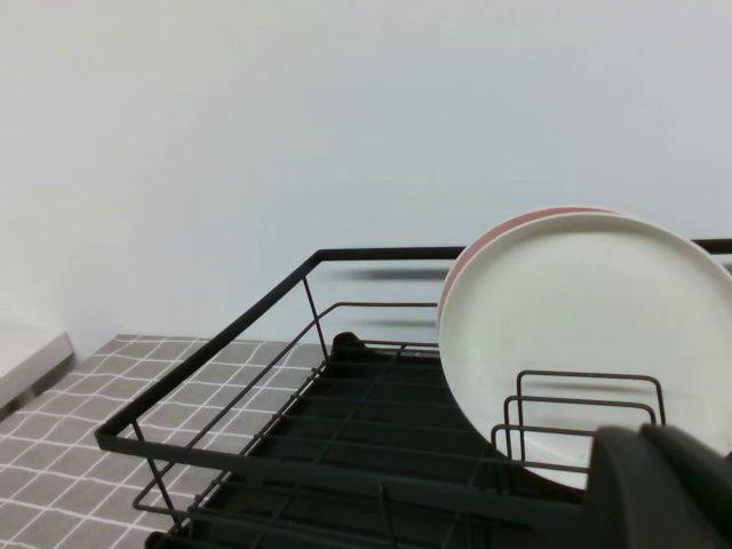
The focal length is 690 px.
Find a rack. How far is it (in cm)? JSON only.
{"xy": [370, 460], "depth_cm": 52.8}
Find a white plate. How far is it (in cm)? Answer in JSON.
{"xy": [573, 292], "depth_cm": 42.3}
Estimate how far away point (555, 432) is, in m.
0.44
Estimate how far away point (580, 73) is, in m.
0.50
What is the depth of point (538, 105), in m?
0.53
